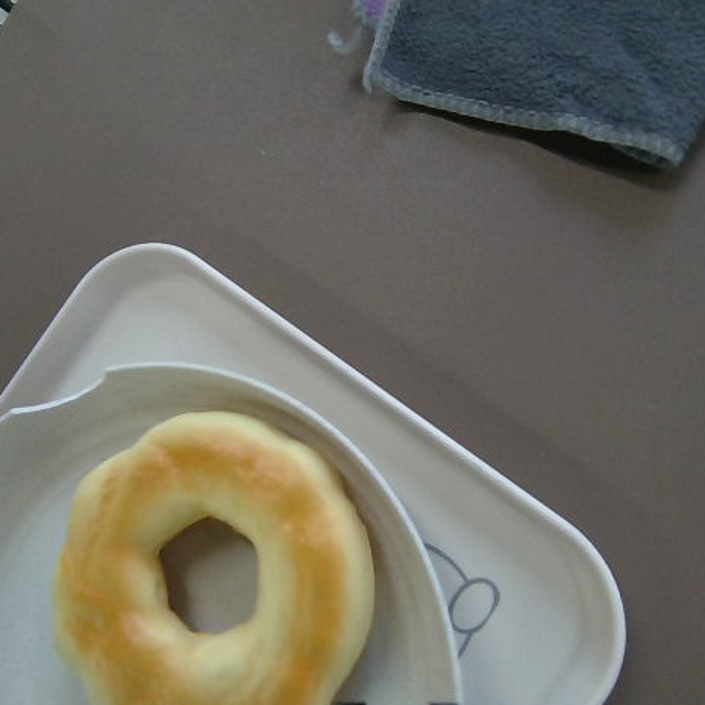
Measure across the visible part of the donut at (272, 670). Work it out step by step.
Real span ≈ 9.6 cm
Opposite edges: (56, 569), (372, 569)
Apparent span = 372 − 56 = 316 px
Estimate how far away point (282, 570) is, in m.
0.190
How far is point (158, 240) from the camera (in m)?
0.270
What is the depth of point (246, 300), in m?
0.247
